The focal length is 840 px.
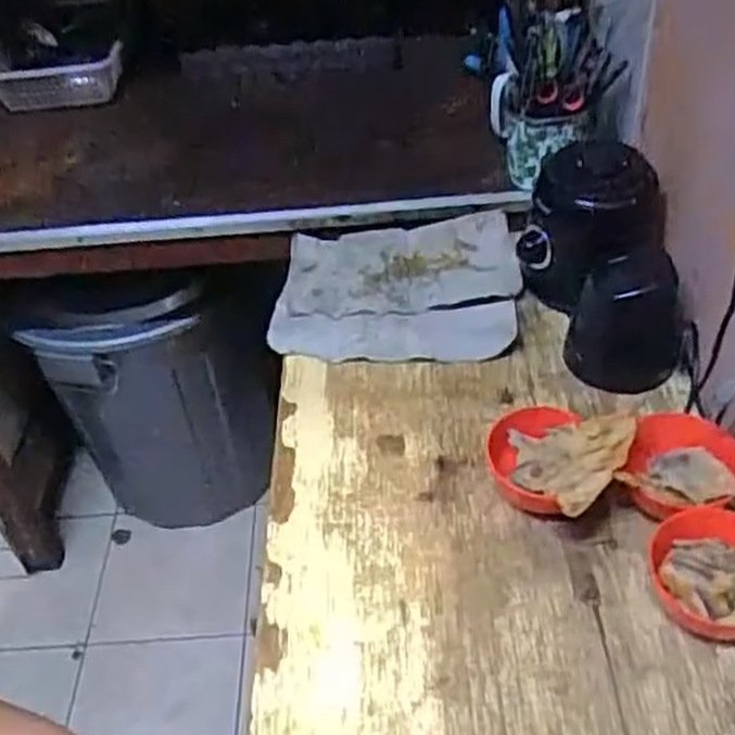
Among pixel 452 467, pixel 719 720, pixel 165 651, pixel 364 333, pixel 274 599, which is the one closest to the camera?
pixel 719 720

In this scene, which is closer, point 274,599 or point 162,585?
point 274,599

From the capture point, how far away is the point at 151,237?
115.2cm

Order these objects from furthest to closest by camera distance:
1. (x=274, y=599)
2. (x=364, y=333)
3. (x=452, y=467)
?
(x=364, y=333) > (x=452, y=467) > (x=274, y=599)

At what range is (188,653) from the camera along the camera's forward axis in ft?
5.039

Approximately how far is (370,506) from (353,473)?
0.151 ft

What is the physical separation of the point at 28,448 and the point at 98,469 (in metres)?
0.169

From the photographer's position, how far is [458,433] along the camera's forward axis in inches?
33.97

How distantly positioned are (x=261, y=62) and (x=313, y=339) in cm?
76.9

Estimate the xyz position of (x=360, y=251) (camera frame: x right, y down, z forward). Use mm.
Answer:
(-8, -150, 1089)

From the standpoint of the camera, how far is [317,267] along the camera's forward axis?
1068 mm

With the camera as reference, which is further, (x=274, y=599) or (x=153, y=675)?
(x=153, y=675)

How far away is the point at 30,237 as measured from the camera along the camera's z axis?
1.152 meters

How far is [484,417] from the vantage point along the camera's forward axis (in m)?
0.871

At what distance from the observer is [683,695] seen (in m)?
0.655

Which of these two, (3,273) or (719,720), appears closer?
(719,720)

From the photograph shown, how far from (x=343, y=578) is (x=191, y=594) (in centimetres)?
98.3

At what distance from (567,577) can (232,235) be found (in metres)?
0.656

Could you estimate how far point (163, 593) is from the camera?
164.2 centimetres

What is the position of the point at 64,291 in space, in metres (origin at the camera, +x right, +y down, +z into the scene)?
(-0.514, -0.128, 1.426)

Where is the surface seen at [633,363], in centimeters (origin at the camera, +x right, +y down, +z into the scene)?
(28.4, -0.4, 89.6)

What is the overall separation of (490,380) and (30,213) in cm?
68.6

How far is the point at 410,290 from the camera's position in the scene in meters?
1.022
